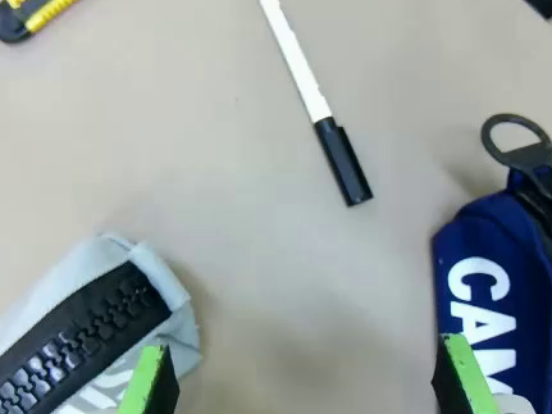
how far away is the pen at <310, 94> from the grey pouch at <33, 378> 20.4 cm
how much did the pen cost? Can't tell from a photo.
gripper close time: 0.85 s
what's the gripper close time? The gripper close time is 0.85 s.
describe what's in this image A white pen with a black cap lies on a beige surface between a pale grey zippered pouch and a dark blue pouch with white letters, with green-tipped gripper fingers at the bottom edge.
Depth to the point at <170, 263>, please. 24.2 cm
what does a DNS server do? Translates domain names to IP addresses.
